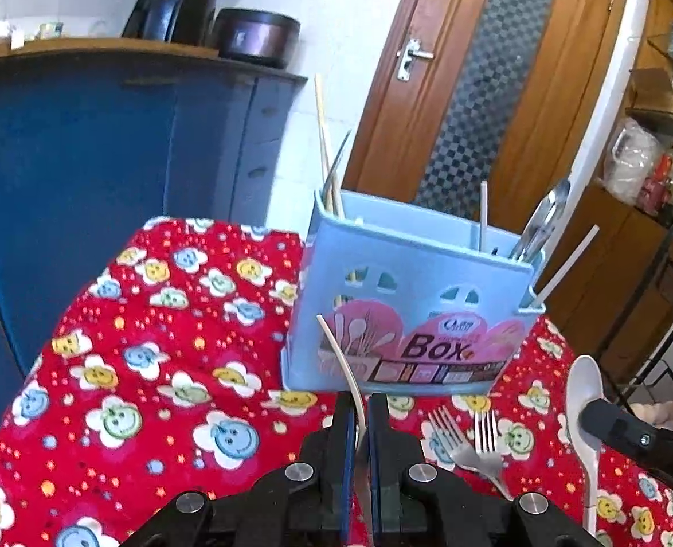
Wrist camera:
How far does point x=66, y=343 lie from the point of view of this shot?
8.8 in
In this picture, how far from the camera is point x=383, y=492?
2.8 in
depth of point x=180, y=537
2.0 in
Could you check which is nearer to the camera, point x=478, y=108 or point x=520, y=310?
point x=520, y=310
